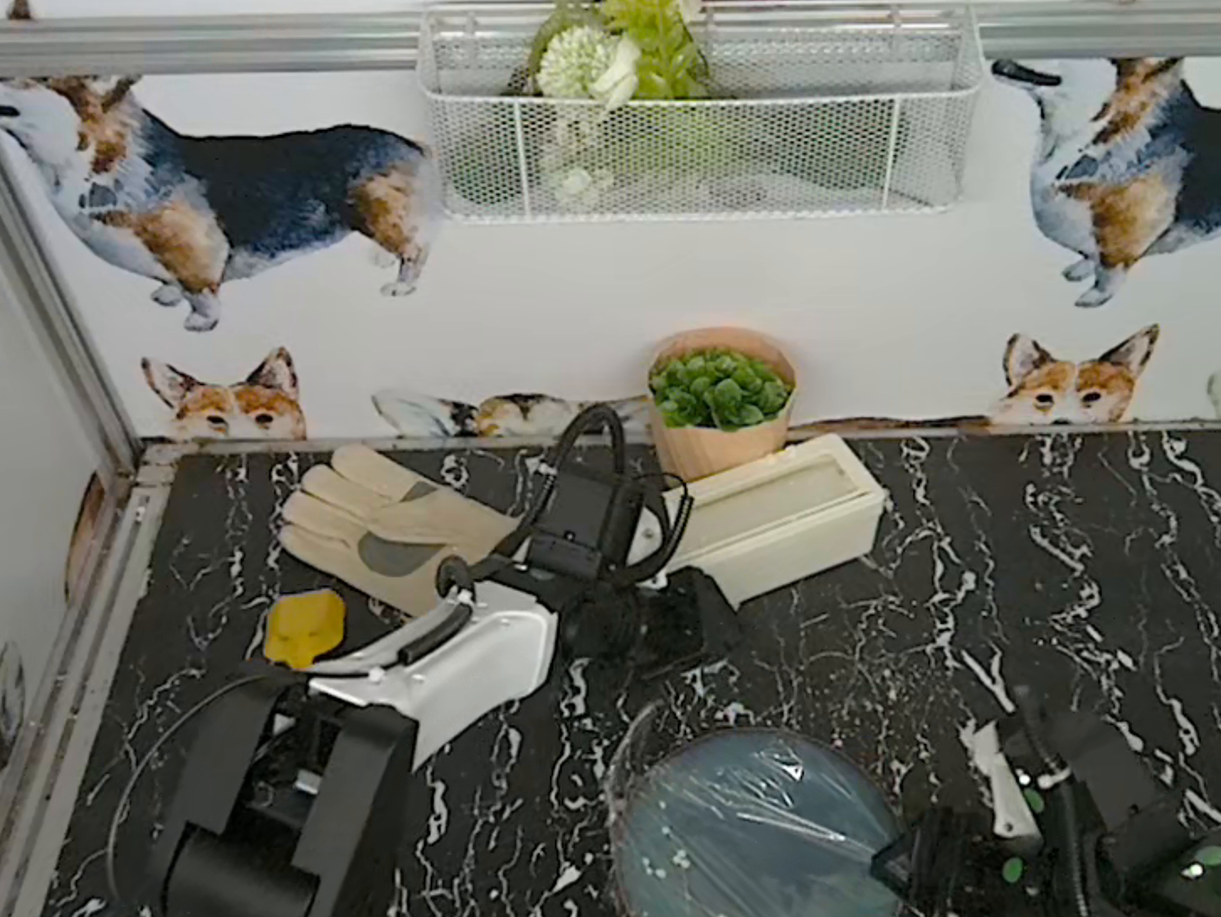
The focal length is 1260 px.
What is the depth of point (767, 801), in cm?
97.1
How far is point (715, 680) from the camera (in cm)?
106.4
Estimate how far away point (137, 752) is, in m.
1.023
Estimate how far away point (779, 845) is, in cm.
94.6
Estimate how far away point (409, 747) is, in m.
0.554
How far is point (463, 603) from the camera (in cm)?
70.8
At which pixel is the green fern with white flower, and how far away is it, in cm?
(626, 34), 83.6 cm
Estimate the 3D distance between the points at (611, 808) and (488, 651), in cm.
34.3
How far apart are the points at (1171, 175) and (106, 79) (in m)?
0.877
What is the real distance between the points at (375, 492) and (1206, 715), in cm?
76.2
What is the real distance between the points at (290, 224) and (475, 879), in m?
0.575
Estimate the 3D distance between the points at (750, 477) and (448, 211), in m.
0.347
